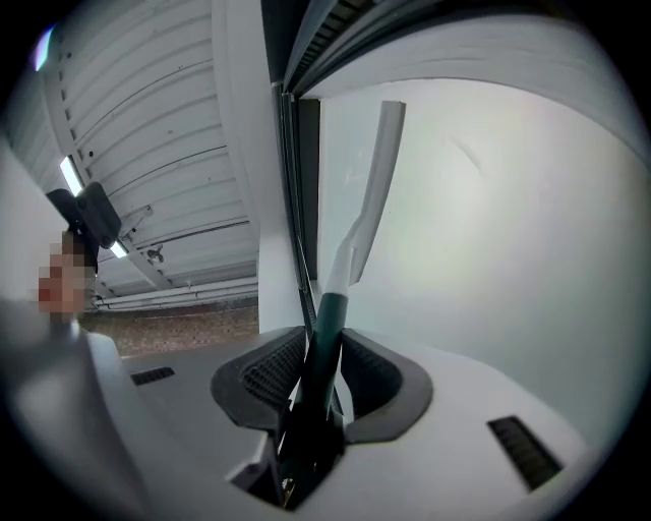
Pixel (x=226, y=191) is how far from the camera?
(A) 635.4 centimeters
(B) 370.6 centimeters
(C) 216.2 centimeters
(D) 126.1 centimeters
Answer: D
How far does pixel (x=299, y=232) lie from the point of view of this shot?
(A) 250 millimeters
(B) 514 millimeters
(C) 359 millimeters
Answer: B
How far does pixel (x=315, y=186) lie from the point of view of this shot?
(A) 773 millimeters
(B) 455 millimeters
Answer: B
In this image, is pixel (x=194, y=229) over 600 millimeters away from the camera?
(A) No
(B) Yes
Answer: B
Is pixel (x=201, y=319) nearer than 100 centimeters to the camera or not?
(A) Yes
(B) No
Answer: B
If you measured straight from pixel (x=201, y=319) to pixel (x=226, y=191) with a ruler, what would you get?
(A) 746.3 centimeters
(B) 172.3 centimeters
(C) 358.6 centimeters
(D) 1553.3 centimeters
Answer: B
